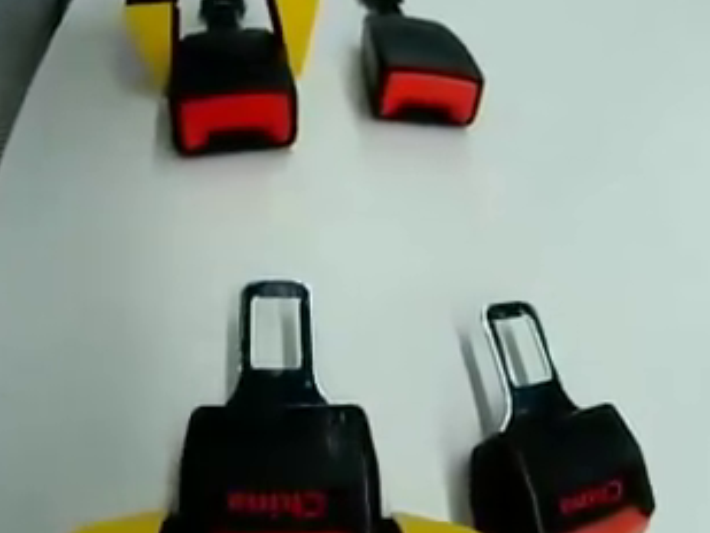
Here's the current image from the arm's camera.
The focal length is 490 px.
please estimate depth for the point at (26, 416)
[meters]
Approx. 0.126 m

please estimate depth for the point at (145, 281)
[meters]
Approx. 0.162 m

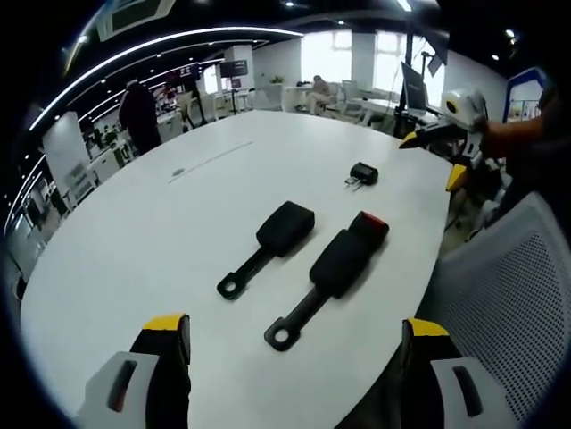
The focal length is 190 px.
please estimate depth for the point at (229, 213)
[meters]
Approx. 0.307 m

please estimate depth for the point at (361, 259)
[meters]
Approx. 0.204 m

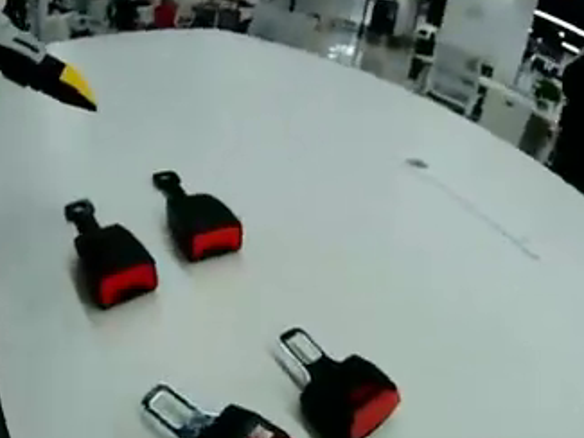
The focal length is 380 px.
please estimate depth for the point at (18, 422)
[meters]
Approx. 0.167 m

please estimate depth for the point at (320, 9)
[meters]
Approx. 4.658 m

